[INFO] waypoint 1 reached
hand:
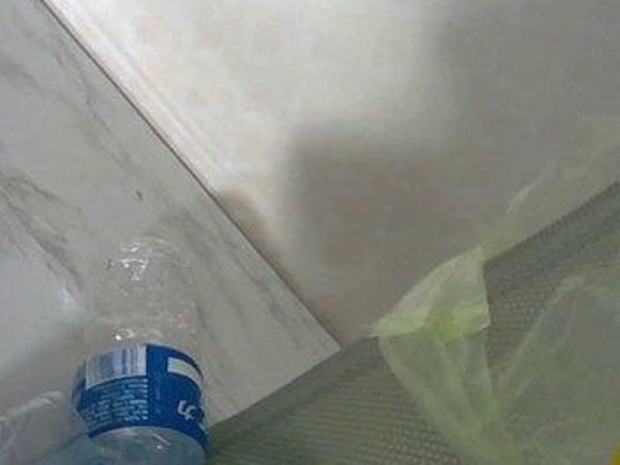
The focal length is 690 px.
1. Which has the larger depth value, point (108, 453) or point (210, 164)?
point (210, 164)
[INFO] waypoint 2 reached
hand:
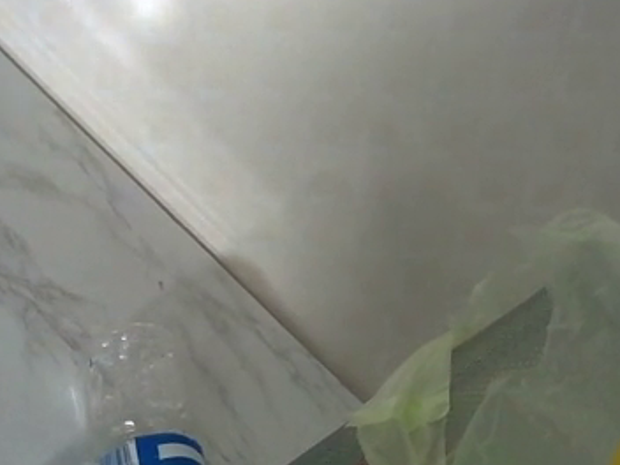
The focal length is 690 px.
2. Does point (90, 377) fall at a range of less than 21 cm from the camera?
no
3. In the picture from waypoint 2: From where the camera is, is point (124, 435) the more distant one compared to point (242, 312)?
no
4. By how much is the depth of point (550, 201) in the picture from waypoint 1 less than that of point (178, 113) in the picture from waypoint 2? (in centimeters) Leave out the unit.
30
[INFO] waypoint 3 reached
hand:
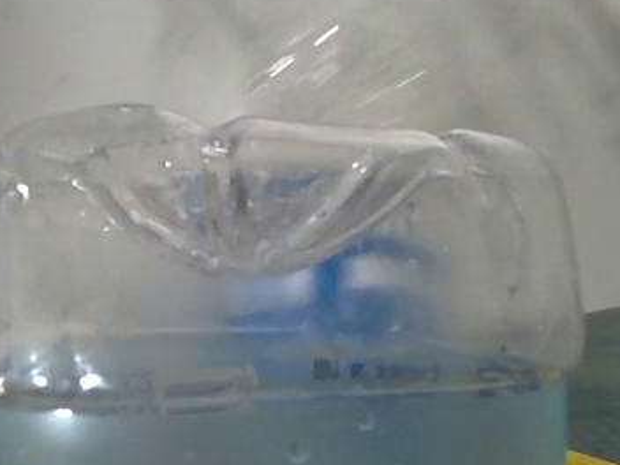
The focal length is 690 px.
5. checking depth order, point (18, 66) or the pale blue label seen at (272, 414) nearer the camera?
pale blue label seen at (272, 414)
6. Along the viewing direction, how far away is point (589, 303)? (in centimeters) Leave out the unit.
35
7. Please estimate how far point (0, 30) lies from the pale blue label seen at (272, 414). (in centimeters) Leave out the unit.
19
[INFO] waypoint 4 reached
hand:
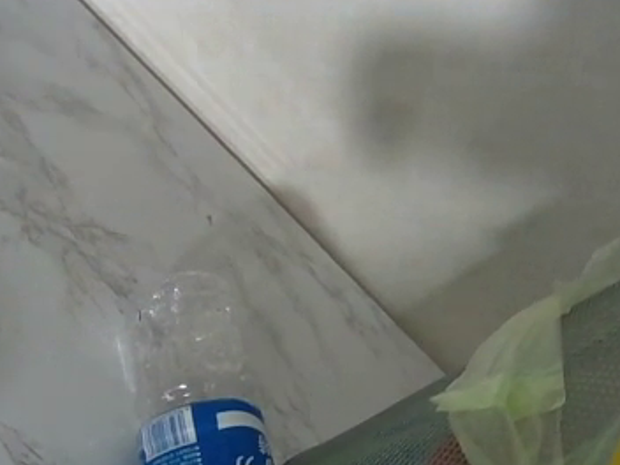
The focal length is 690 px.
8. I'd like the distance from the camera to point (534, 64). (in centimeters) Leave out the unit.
51
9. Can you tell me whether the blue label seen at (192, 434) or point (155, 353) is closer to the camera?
blue label seen at (192, 434)
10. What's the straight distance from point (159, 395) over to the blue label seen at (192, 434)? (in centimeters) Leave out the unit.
3
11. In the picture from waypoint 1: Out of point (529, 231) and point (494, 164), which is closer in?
point (529, 231)
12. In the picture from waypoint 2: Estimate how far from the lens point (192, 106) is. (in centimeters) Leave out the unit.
58
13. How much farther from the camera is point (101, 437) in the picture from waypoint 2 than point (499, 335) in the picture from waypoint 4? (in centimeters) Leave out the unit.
9
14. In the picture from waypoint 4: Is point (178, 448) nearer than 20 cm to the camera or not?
no
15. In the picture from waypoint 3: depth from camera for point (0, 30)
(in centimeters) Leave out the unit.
20
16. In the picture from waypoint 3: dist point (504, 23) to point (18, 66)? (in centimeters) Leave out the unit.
25
